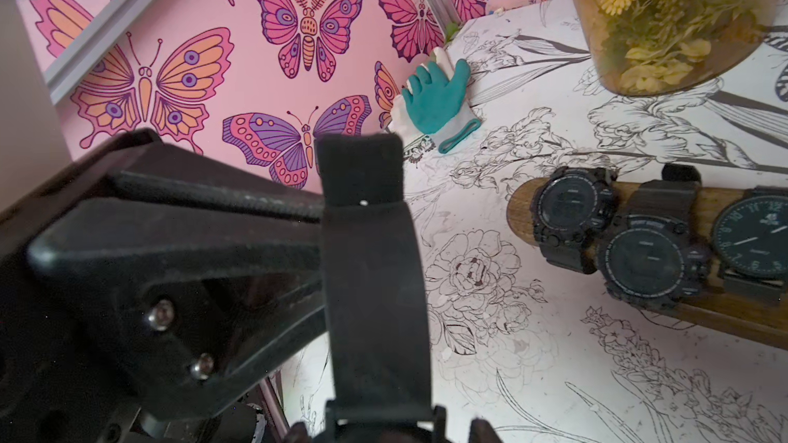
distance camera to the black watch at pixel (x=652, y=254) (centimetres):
19.3
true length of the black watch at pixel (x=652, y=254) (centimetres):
6.8
